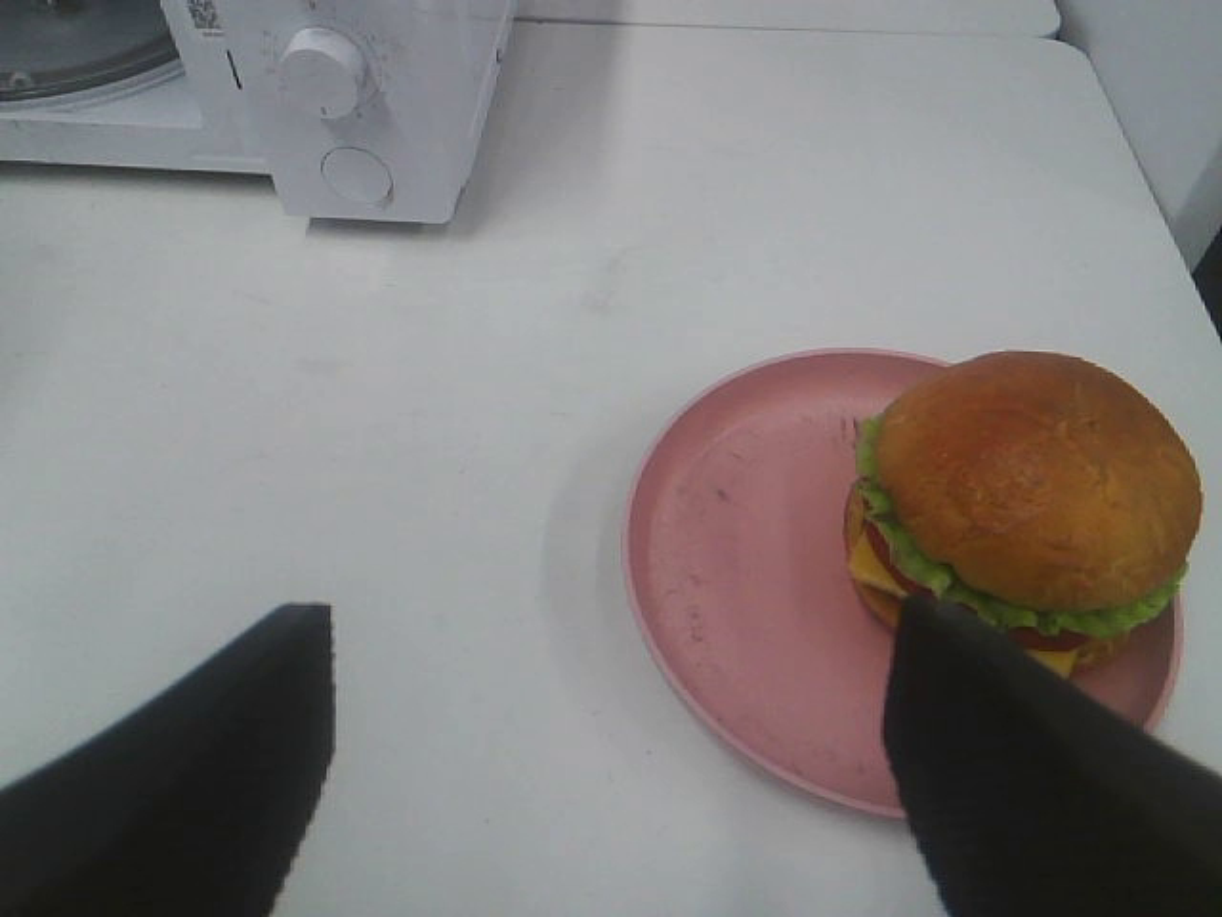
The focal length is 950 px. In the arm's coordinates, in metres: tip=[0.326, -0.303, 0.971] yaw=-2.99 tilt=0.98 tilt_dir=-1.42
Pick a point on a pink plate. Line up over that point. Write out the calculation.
Pink plate: pixel (755, 553)
Going straight down, the gripper lands: below the image
Error right in the image ≈ 0.065 m
Error up in the image ≈ 0.140 m
Image right, in the arm's axes = (cos(yaw), sin(yaw)) = (cos(-2.99), sin(-2.99)) = (-0.989, -0.151)
Image up, in the arm's axes = (-sin(yaw), cos(yaw)) = (0.151, -0.989)
Move = error right × image right + error up × image up = 0.065 × (-0.989, -0.151) + 0.140 × (0.151, -0.989) = (-0.043, -0.148) m
Goal = tip + move = (0.326, -0.303) + (-0.043, -0.148) = (0.283, -0.451) m
Length of the move = √((-0.043)² + (-0.148)²) = 0.154 m
Lined up before moving (within 0.02 m)? 0.154 ≥ 0.02, so no
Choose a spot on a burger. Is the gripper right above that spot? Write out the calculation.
Burger: pixel (1030, 501)
Going straight down, the gripper lands: below the image
Error right in the image ≈ 0.132 m
Error up in the image ≈ 0.105 m
Image right, in the arm's axes = (cos(yaw), sin(yaw)) = (cos(-2.99), sin(-2.99)) = (-0.989, -0.151)
Image up, in the arm's axes = (-sin(yaw), cos(yaw)) = (0.151, -0.989)
Move = error right × image right + error up × image up = 0.132 × (-0.989, -0.151) + 0.105 × (0.151, -0.989) = (-0.115, -0.124) m
Goal = tip + move = (0.326, -0.303) + (-0.115, -0.124) = (0.211, -0.427) m
Length of the move = √((-0.115)² + (-0.124)²) = 0.169 m
Lined up (within 0.02 m)? 0.169 ≥ 0.02, so no
